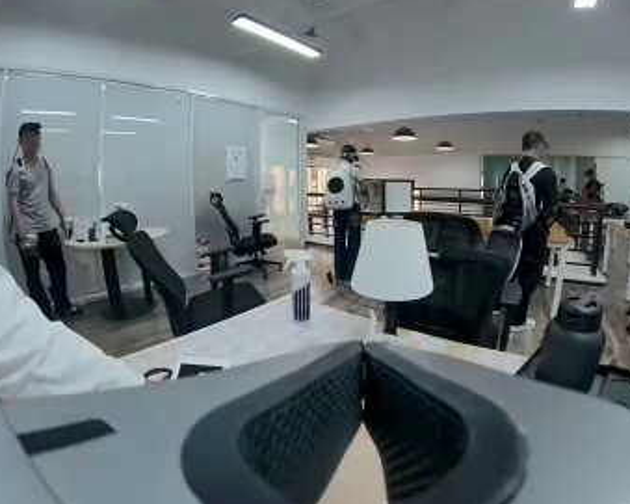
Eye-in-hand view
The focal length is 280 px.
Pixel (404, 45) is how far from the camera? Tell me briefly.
10.6 ft or so.

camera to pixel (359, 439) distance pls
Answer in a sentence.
It's 1.6 ft away.

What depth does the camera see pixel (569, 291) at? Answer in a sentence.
Its depth is about 7.7 ft.

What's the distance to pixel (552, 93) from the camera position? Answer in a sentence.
Its depth is about 7.0 ft.

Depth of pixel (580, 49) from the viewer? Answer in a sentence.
Its depth is about 5.8 ft.

